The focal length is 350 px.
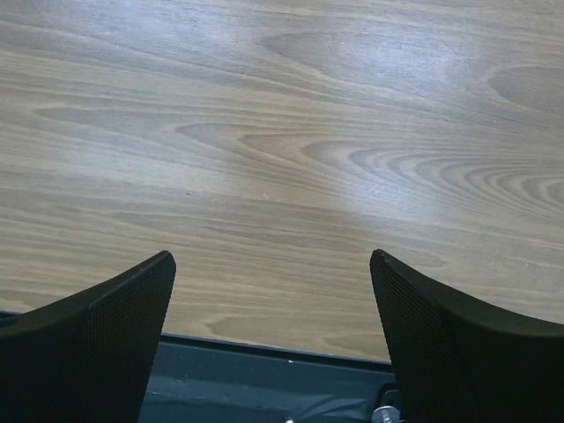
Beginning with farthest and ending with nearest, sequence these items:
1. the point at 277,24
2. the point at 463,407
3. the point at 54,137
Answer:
the point at 54,137
the point at 277,24
the point at 463,407

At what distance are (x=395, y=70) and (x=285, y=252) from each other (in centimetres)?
15.8

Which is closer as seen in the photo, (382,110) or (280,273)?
(382,110)

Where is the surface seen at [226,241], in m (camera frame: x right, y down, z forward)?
(-0.047, 0.023, 0.280)

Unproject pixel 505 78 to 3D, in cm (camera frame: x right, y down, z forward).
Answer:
(15.4, -9.4, 23.8)

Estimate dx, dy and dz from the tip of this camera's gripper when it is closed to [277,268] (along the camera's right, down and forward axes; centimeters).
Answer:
(0.0, 2.6, 14.1)

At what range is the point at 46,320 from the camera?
0.079 meters

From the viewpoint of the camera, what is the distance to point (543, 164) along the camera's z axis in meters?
0.260

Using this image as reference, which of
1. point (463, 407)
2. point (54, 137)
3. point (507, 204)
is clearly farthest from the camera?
point (507, 204)

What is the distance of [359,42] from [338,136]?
2.47 inches

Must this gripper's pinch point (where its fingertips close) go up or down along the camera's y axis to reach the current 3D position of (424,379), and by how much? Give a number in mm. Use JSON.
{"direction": "down", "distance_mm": 26}

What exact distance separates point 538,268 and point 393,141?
17.5cm

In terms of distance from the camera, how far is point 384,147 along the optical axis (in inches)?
10.01

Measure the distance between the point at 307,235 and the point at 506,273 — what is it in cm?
17.6

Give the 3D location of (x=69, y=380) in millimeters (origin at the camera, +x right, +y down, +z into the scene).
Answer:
(-49, 38, 77)

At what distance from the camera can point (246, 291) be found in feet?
0.976

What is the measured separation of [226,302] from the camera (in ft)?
0.989

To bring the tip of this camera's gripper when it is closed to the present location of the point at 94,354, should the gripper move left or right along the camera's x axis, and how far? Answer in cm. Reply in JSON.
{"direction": "left", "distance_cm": 4.2}

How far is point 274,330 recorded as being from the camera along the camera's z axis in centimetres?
31.3

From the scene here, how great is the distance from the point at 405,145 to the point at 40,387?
24.6cm

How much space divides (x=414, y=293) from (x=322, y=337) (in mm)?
236

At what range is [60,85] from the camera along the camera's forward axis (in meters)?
0.235

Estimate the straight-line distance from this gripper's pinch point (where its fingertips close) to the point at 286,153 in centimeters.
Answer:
12.4

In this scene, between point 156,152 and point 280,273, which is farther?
point 280,273

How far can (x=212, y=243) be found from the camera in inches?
11.05

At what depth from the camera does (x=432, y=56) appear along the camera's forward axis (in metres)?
0.232

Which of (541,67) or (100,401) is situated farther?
(541,67)
